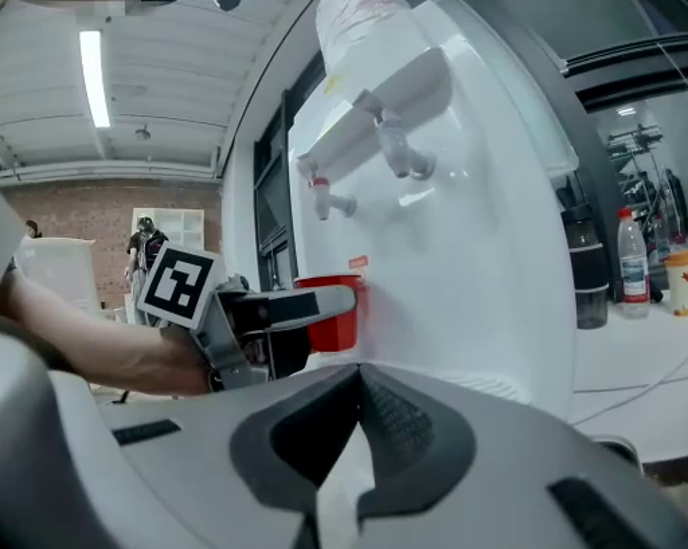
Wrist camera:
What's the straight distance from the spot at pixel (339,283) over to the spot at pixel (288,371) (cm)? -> Just about 12.5 centimetres.
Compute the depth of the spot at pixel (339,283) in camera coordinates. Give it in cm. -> Depth: 19.4 centimetres.
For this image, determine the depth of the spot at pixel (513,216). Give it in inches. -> I'd estimate 4.1 inches.
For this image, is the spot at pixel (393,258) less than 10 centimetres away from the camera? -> No.
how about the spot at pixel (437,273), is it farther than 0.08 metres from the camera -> Yes.
